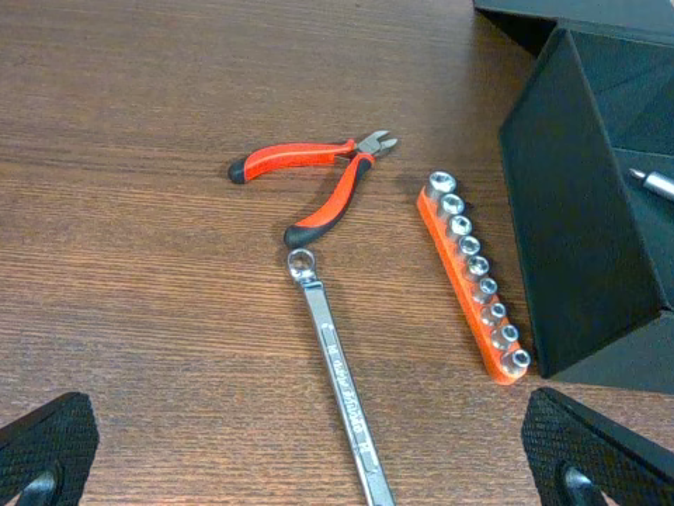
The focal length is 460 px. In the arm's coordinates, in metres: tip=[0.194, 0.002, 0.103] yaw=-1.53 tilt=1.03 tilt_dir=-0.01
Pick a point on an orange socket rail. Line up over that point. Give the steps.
Orange socket rail: pixel (462, 287)
Spot straight below the gripper: (284, 482)
Gap right in the image ≈ 0.091 m
Gap up in the image ≈ 0.092 m
Image right, in the arm's axes = (cos(yaw), sin(yaw)) = (cos(-1.53), sin(-1.53)) = (0.041, -0.999)
Image up, in the arm's axes = (-sin(yaw), cos(yaw)) = (0.999, 0.041)
Move = gap right × image right + gap up × image up = 0.091 × (0.041, -0.999) + 0.092 × (0.999, 0.041) = (0.096, -0.087) m
Target = tip + move = (0.194, 0.002) + (0.096, -0.087) = (0.290, -0.085) m
Distance to move = √(0.096² + (-0.087)²) = 0.130 m
Lined up to begin with (within 0.02 m)? 0.130 ≥ 0.02, so no
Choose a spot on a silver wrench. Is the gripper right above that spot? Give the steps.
Silver wrench: pixel (301, 259)
Spot straight below the gripper: (284, 482)
Gap right in the image ≈ 0.005 m
Gap up in the image ≈ 0.109 m
Image right, in the arm's axes = (cos(yaw), sin(yaw)) = (cos(-1.53), sin(-1.53)) = (0.041, -0.999)
Image up, in the arm's axes = (-sin(yaw), cos(yaw)) = (0.999, 0.041)
Move = gap right × image right + gap up × image up = 0.005 × (0.041, -0.999) + 0.109 × (0.999, 0.041) = (0.109, -0.001) m
Target = tip + move = (0.194, 0.002) + (0.109, -0.001) = (0.303, 0.001) m
Distance to move = √(0.109² + (-0.001)²) = 0.109 m
Lined up (within 0.02 m)? 0.109 ≥ 0.02, so no
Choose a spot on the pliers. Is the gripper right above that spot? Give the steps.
Pliers: pixel (285, 155)
Spot straight below the gripper: (284, 482)
Gap right in the image ≈ -0.007 m
Gap up in the image ≈ 0.177 m
Image right, in the arm's axes = (cos(yaw), sin(yaw)) = (cos(-1.53), sin(-1.53)) = (0.041, -0.999)
Image up, in the arm's axes = (-sin(yaw), cos(yaw)) = (0.999, 0.041)
Move = gap right × image right + gap up × image up = -0.007 × (0.041, -0.999) + 0.177 × (0.999, 0.041) = (0.177, 0.014) m
Target = tip + move = (0.194, 0.002) + (0.177, 0.014) = (0.371, 0.016) m
Distance to move = √(0.177² + 0.014²) = 0.178 m
Lined up (within 0.02 m)? 0.178 ≥ 0.02, so no
